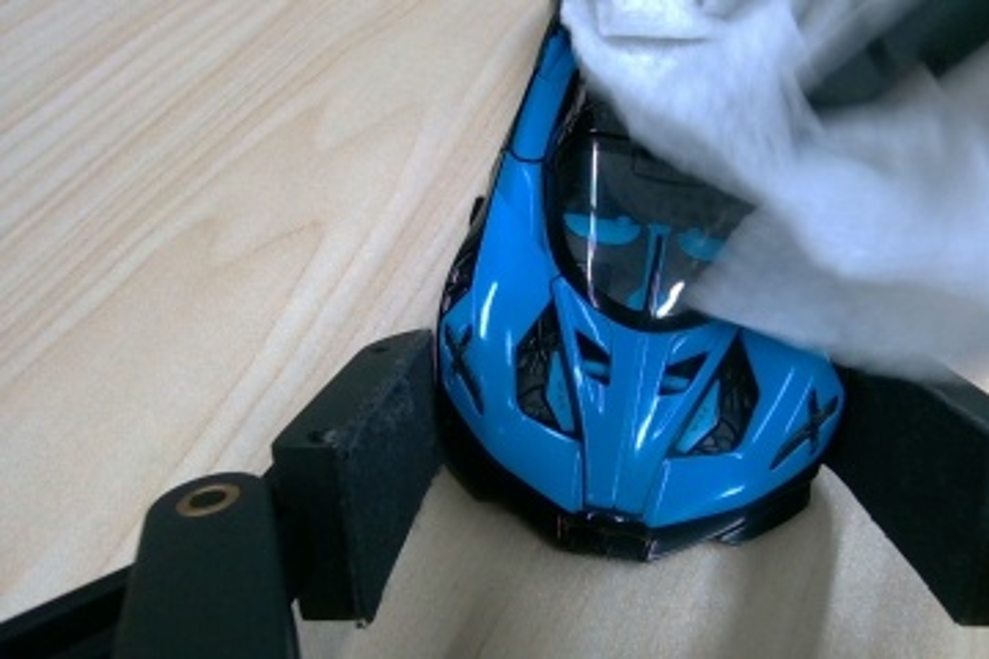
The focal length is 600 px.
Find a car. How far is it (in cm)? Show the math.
Position in the image: (641, 418)
Opposite edges: (461, 244), (842, 402)
Apparent size = sqrt((842 - 461)^2 + (402 - 244)^2) = 412 px
Physical size ≈ 5.9 cm
Distance = focal length * physical size / apparent size = 600 * 5.9 / 412 = 8.6 cm
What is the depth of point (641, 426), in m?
0.081
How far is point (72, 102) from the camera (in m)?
0.146
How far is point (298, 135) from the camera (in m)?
0.144
